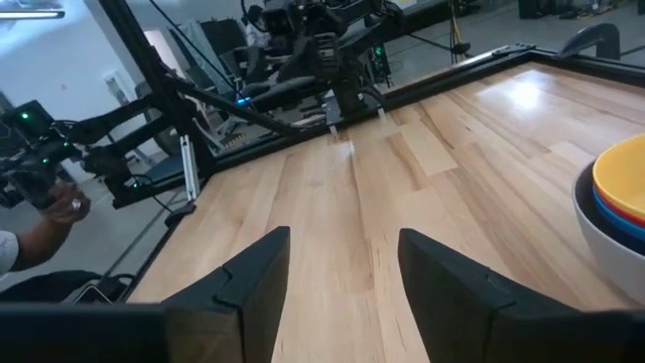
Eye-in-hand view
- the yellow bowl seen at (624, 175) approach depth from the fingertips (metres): 0.119
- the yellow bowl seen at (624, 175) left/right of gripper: right
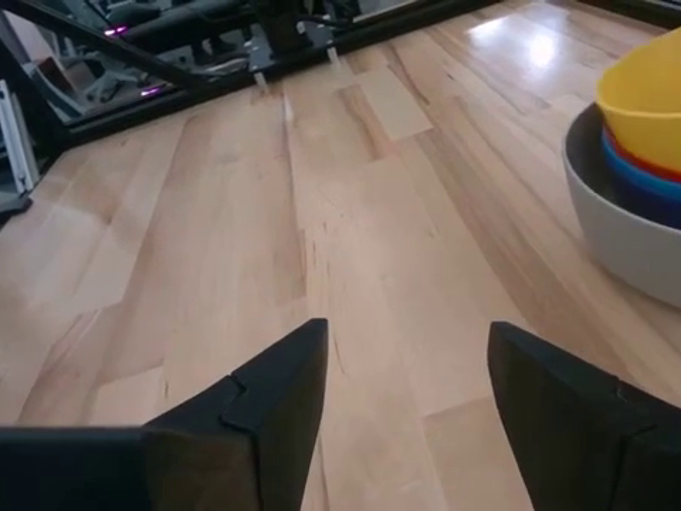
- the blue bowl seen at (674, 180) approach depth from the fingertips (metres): 0.081
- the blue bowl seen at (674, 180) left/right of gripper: right
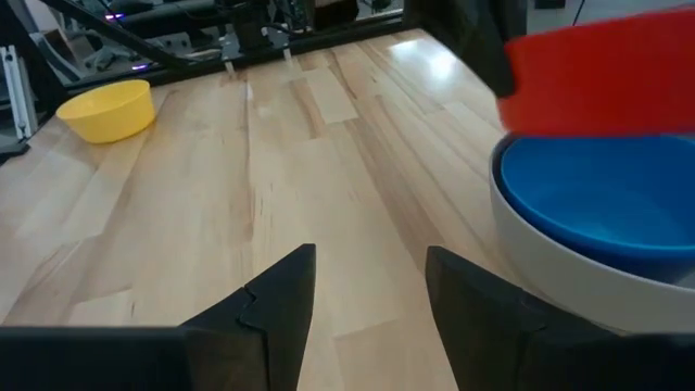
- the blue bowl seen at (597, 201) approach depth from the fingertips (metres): 0.123
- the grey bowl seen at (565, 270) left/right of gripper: right
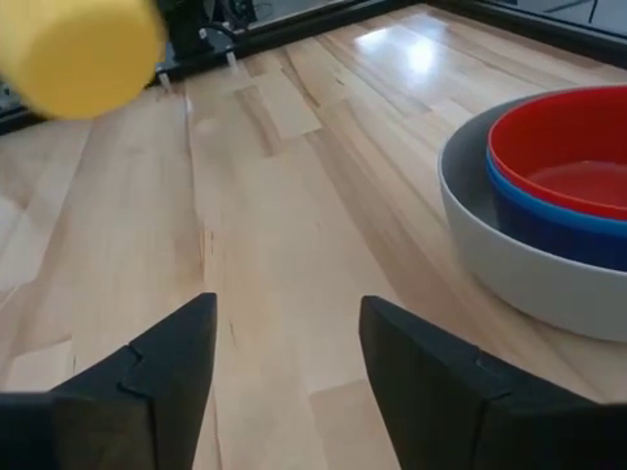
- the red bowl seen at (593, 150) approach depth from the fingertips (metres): 0.140
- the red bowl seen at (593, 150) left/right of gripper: right
